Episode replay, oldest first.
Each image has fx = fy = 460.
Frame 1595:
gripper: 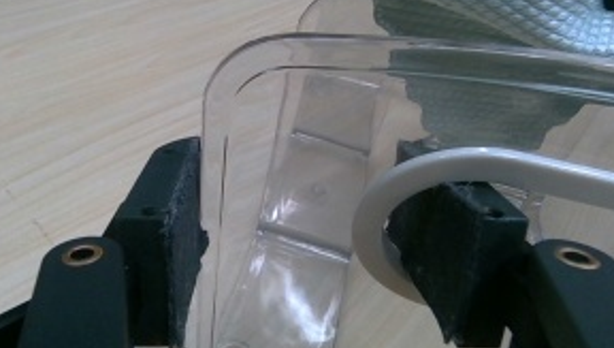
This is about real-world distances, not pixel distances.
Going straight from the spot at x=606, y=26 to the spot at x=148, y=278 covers 124 mm.
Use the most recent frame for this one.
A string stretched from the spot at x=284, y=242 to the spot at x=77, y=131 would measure 141 mm.
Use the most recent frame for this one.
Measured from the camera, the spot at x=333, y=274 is 216 mm away.
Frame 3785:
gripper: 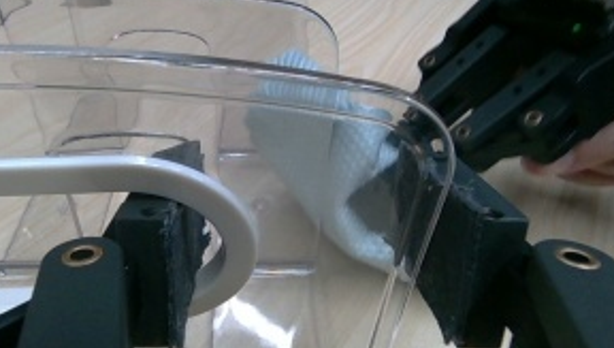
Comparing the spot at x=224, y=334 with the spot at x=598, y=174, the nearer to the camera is the spot at x=224, y=334.
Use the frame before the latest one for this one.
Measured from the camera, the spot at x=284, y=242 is 224 mm away.
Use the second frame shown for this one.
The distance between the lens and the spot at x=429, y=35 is 416 mm.
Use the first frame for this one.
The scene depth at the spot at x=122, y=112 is 279 mm.
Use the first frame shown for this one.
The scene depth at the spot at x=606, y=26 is 122 mm.
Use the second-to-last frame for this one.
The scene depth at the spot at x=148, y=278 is 72 mm.
